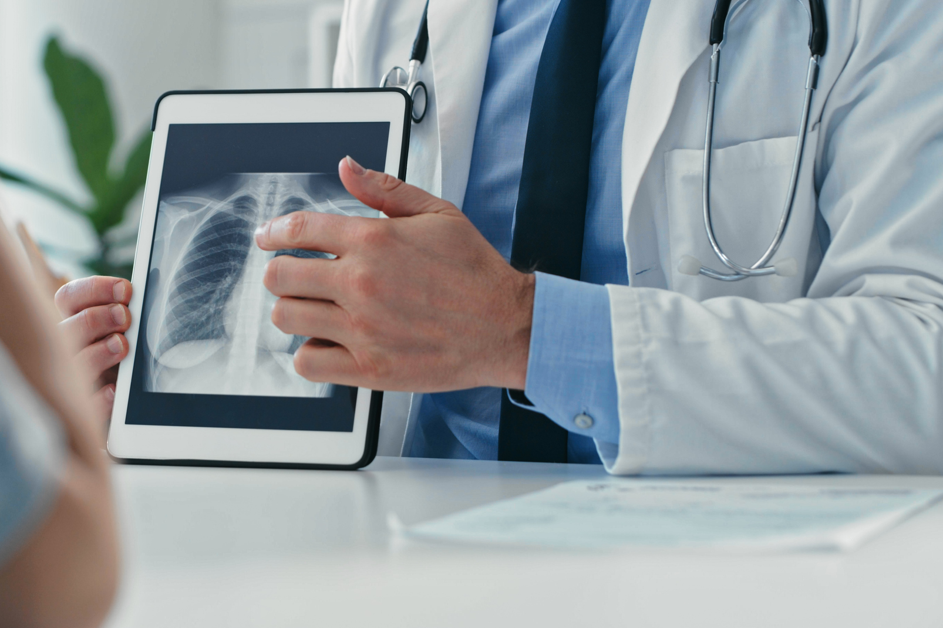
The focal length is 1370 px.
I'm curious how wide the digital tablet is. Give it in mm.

Approximately 187 mm

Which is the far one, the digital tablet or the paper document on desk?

The digital tablet

